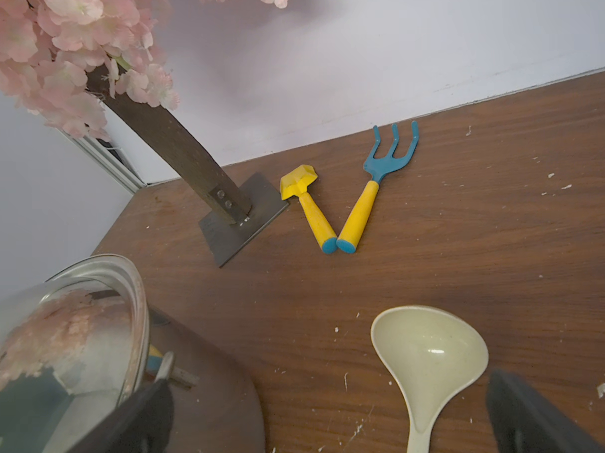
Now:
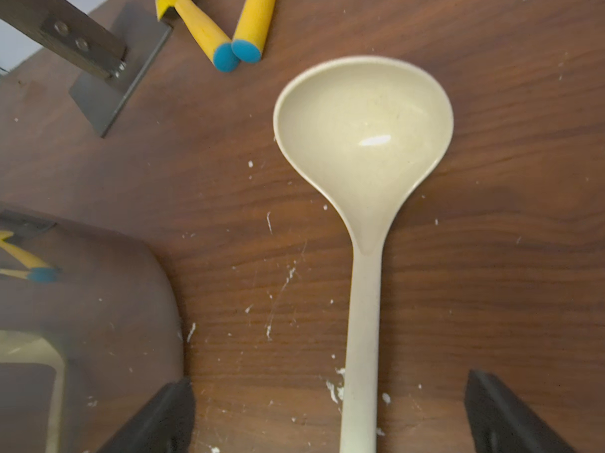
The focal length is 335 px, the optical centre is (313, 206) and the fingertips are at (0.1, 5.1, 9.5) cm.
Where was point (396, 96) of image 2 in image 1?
[451, 326]
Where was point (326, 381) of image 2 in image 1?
out of view
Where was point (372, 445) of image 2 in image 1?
out of view
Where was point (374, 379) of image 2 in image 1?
out of view
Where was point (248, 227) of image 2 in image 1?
[329, 380]
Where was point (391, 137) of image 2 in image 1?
[445, 352]
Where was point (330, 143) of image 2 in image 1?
[405, 346]
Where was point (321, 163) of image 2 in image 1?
[398, 358]
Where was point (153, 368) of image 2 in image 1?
out of view
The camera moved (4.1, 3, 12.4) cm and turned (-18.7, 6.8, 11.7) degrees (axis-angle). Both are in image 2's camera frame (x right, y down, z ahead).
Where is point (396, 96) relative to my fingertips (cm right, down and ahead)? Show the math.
In image 1: (451, 326)
Lens distortion: small, but non-square pixels can throw off triangulation
Estimated depth: about 17.7 cm
Right of the camera: about 4.4 cm
Down from the camera: about -5.4 cm
From the fingertips = (right, down, depth) - fingertips = (4.4, -5.4, 17.7) - (0.1, 5.1, 9.5) = (4.3, -10.5, 8.2) cm
Is that point where the fingertips would close? no
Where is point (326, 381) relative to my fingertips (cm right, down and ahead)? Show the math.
In image 1: out of view, so can't triangulate
Estimated depth: about 18.3 cm
Right of the camera: about 0.7 cm
Down from the camera: about 8.9 cm
From the fingertips = (right, down, depth) - fingertips = (0.7, 8.9, 18.3) - (0.1, 5.1, 9.5) = (0.6, 3.8, 8.8) cm
Is that point where the fingertips would close? no
